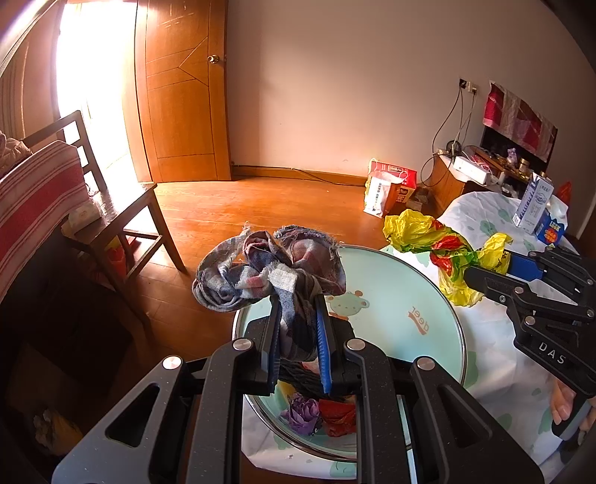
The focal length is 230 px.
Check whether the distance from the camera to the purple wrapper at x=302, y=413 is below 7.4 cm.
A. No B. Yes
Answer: A. No
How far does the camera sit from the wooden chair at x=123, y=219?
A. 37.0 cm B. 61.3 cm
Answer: B. 61.3 cm
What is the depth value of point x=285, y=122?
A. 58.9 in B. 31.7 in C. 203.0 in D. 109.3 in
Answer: A. 58.9 in
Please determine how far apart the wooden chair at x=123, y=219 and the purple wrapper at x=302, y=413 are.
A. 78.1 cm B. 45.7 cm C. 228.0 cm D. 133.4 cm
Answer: A. 78.1 cm
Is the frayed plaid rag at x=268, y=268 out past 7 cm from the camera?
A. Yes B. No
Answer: A. Yes
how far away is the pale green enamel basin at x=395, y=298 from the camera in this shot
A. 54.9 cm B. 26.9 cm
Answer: B. 26.9 cm
